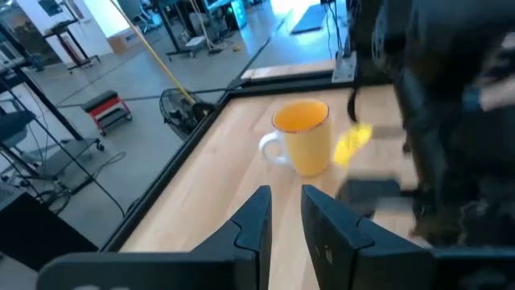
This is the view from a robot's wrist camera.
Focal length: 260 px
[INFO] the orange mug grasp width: 0.095 m
